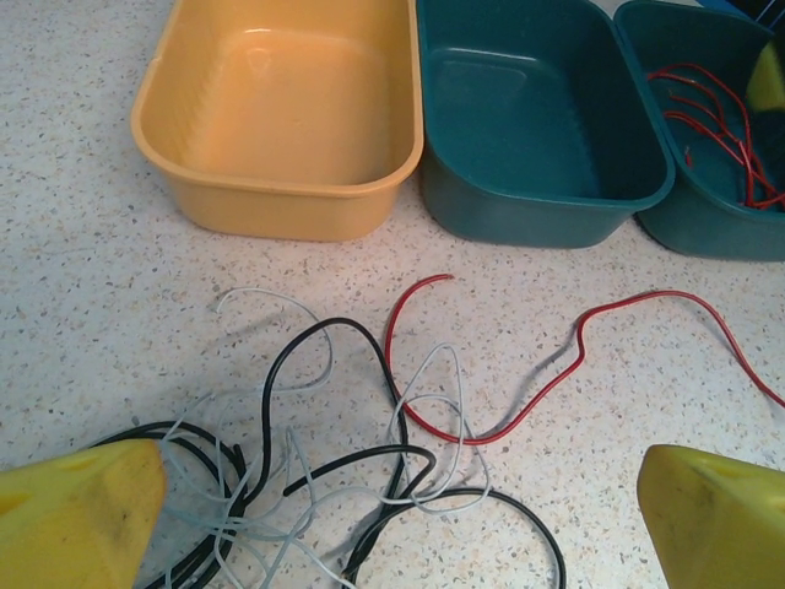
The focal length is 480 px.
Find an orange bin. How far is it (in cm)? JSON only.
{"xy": [276, 117], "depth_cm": 36.2}
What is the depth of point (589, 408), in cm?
28.3
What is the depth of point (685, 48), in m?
0.444
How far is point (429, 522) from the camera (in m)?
0.239
